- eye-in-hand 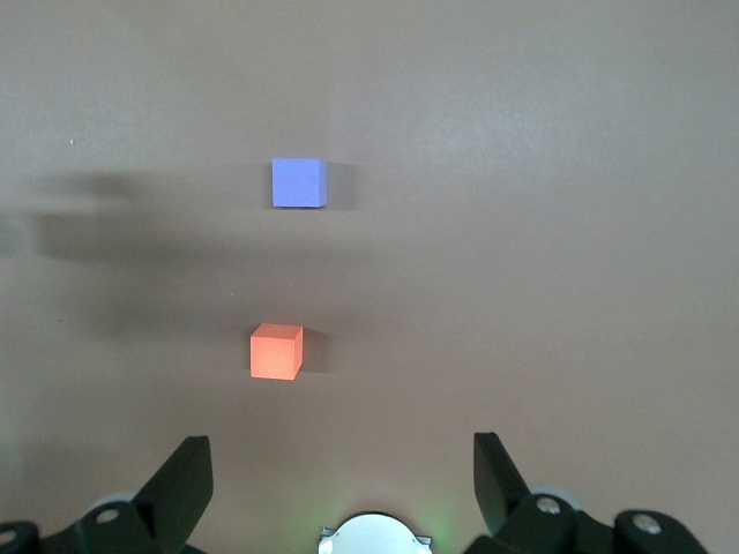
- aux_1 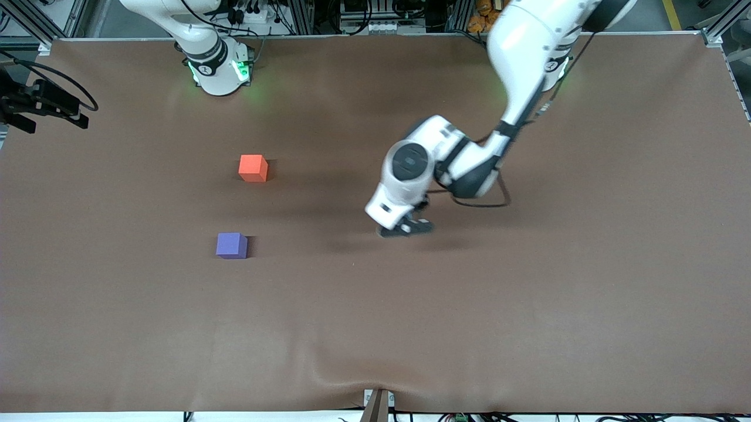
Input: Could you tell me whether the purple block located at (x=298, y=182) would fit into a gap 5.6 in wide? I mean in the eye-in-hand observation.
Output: yes
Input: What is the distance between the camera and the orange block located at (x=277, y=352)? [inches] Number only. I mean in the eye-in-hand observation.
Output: 24.3
